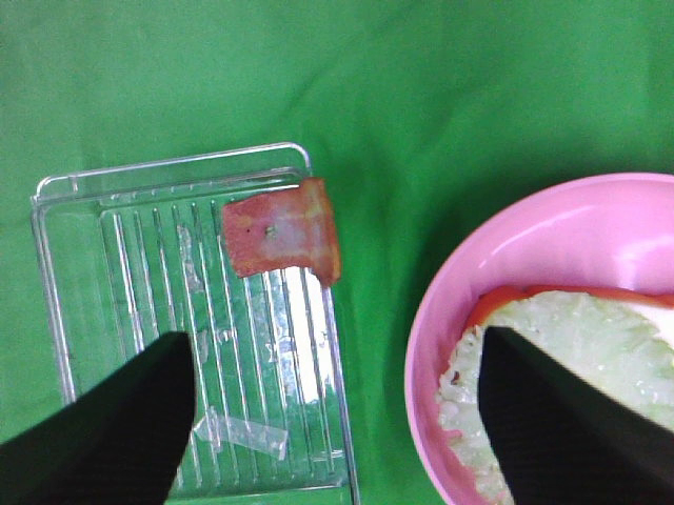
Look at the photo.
How far are the gripper fingertips from the lettuce at 574,359? Answer in mm. No need to be exact. Leave out the unit. 178
Report the distance the plate at 548,237 lies ahead of the fingertips along the gripper's heading. Answer in mm. No need to be exact. Leave out the unit. 144
Which way to the plate at 548,237 from the tool tip, left or right? right
